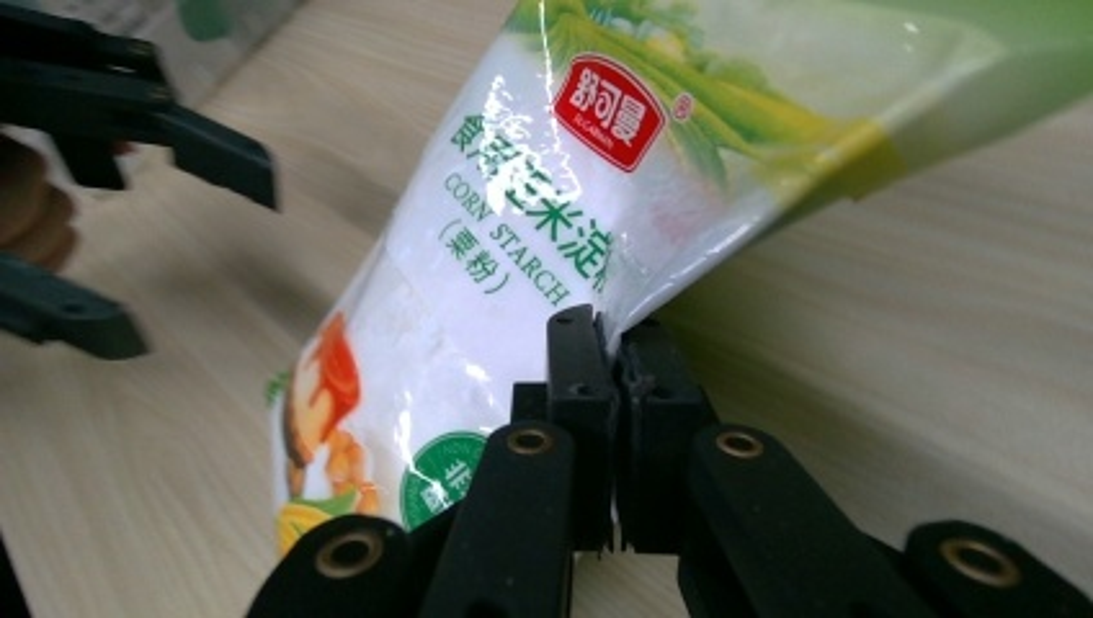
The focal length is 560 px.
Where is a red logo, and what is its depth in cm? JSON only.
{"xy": [609, 109], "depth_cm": 11.4}
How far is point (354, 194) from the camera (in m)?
0.270
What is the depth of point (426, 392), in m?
0.118
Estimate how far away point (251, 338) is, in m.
0.248
